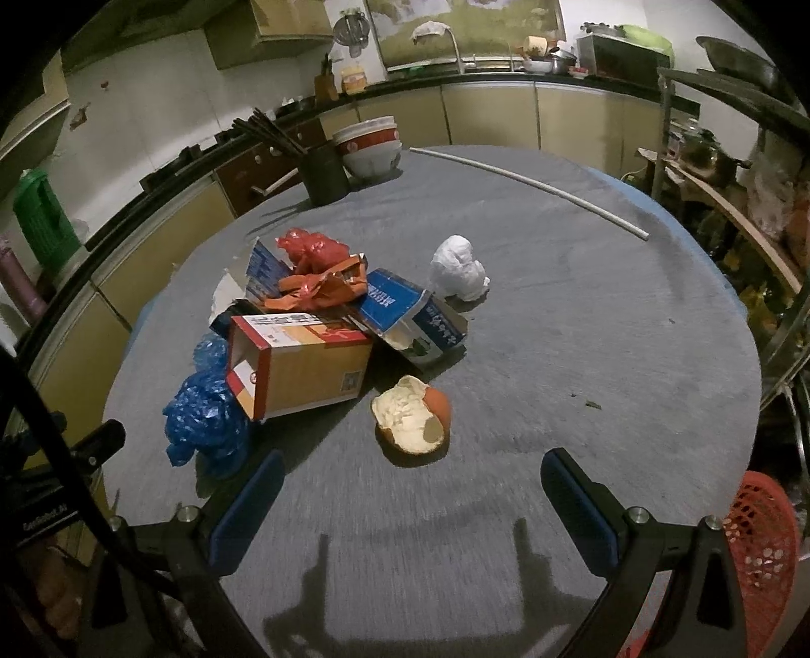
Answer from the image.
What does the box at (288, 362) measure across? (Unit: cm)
That'd be about 6.0 centimetres.

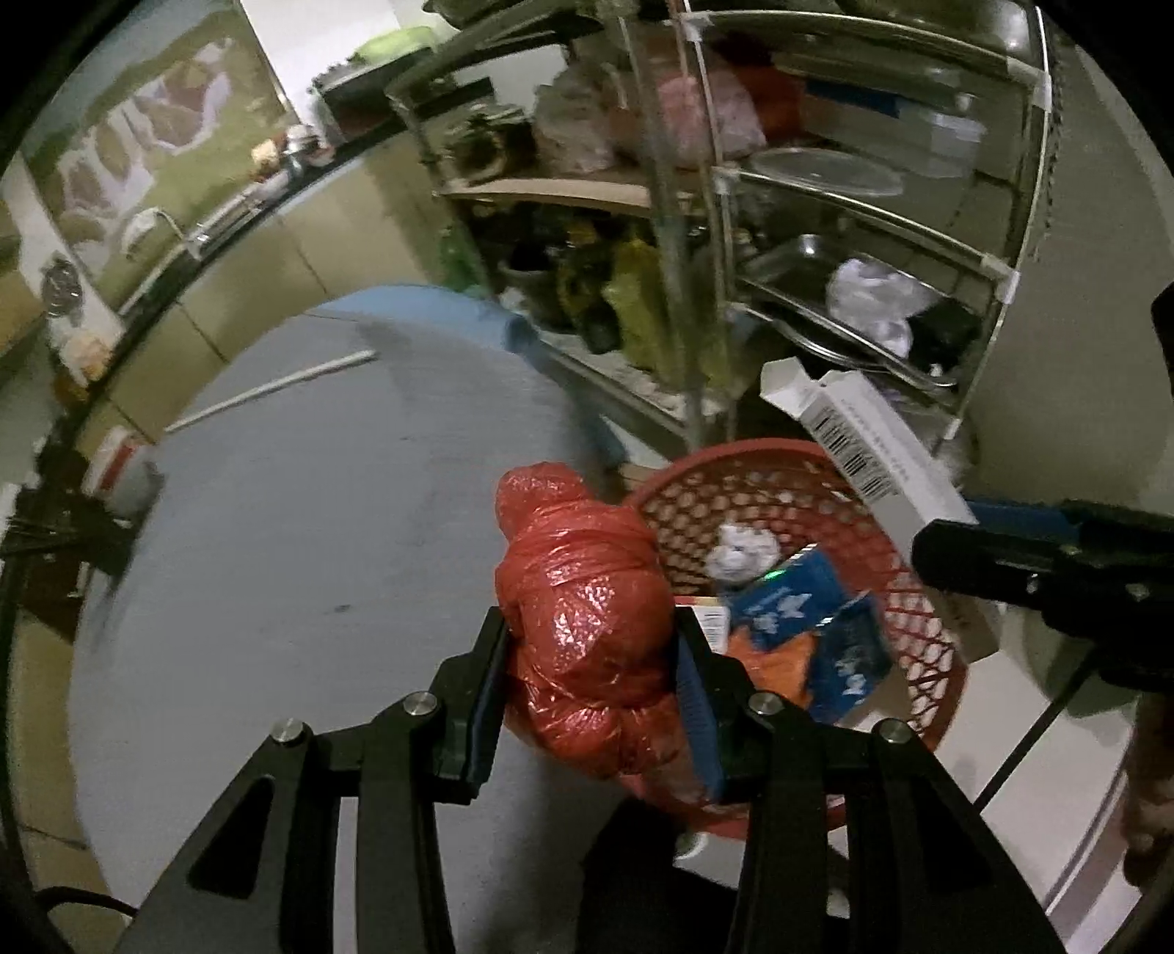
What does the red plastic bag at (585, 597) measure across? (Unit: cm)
That'd be about 3.7 centimetres.

